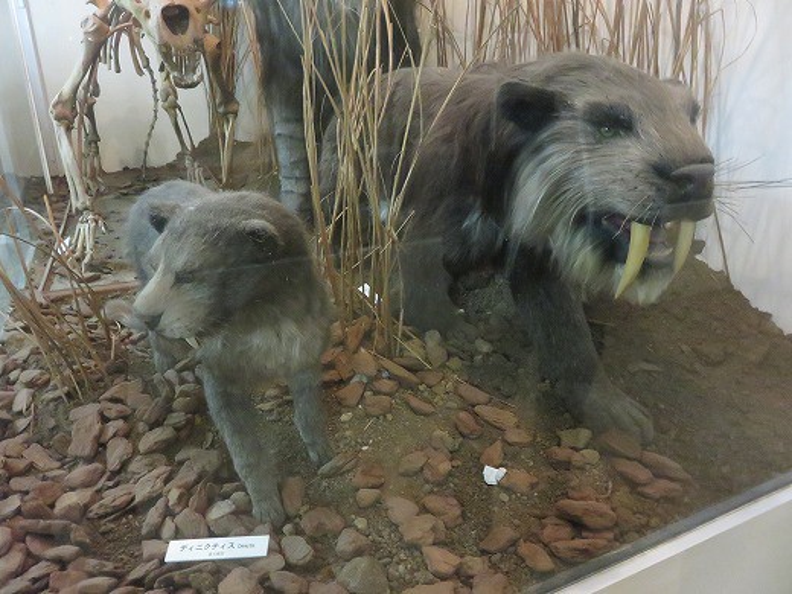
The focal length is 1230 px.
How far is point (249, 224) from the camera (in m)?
1.234
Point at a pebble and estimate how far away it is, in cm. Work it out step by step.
Position in the image: (587, 514)
Edges: (556, 506), (614, 520)
Span in pixels = sqrt((614 - 556)**2 + (520 - 506)**2) = 60 px
Actual span ~ 6.9 cm
Distance = focal length * actual span / span in pixels = 1230 * 6.9 / 60 = 141.4 cm
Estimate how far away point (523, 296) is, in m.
1.448
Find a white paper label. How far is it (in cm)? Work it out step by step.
Position in the image: (217, 549)
Edges: (165, 553), (268, 544)
Span in pixels = sqrt((268 - 165)**2 + (553 - 544)**2) = 103 px
Actual span ~ 10.9 cm
Distance = focal length * actual span / span in pixels = 1230 * 10.9 / 103 = 130.2 cm
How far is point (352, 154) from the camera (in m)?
1.339
